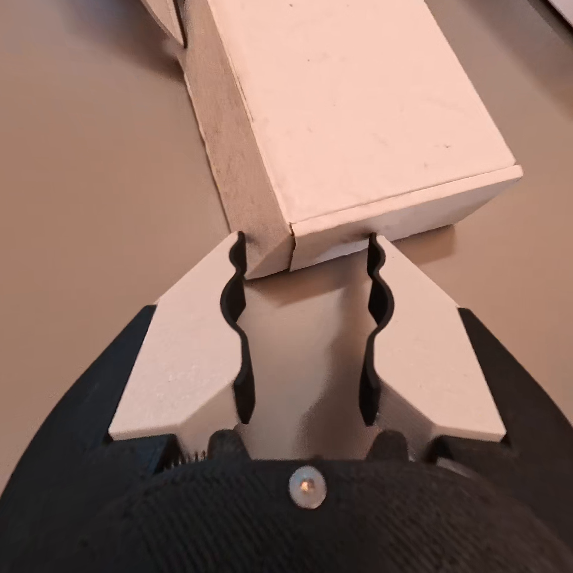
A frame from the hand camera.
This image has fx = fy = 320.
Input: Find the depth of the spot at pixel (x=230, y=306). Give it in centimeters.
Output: That's 10.1 centimeters.
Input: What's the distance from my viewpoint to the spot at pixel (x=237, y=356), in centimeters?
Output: I'd say 7.8 centimeters.
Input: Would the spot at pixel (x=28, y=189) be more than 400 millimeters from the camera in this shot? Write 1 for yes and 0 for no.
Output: 0
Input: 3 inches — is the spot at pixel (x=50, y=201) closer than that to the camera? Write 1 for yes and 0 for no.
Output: 0
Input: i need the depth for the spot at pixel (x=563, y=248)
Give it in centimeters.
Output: It's about 18.0 centimeters away.
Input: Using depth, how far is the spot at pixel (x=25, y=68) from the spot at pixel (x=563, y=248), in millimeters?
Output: Somewhere around 334 millimeters.
